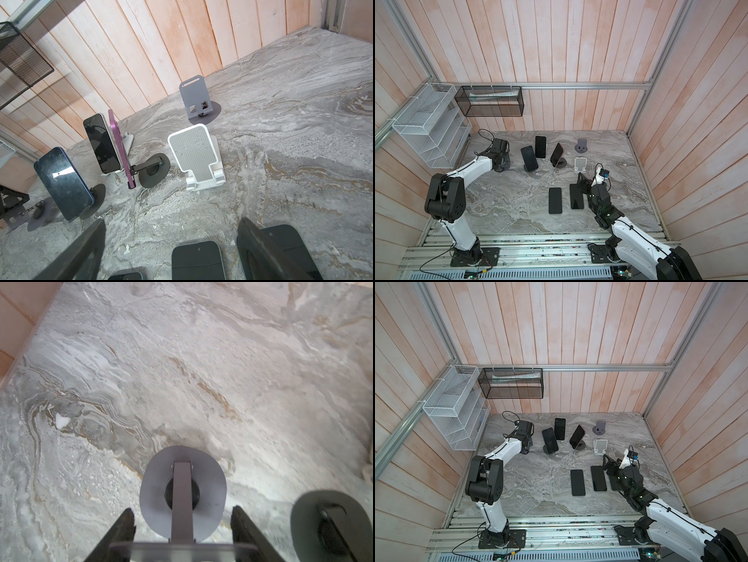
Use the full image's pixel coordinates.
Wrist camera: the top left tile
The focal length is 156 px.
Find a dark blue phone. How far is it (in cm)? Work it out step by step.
Pixel: (62, 181)
Edge pixels: (45, 154), (82, 212)
Span in the image = sqrt((82 - 45)**2 + (212 - 154)**2) = 69 px
Actual span ~ 14.7 cm
Distance = focal length * actual span / span in the image = 156 * 14.7 / 69 = 33.2 cm
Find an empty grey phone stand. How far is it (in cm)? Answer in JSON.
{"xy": [18, 218], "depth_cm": 36.2}
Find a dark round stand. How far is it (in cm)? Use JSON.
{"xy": [152, 173], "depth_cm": 35.4}
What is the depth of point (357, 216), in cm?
16.9
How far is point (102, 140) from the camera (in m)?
0.405
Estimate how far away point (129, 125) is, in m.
0.576
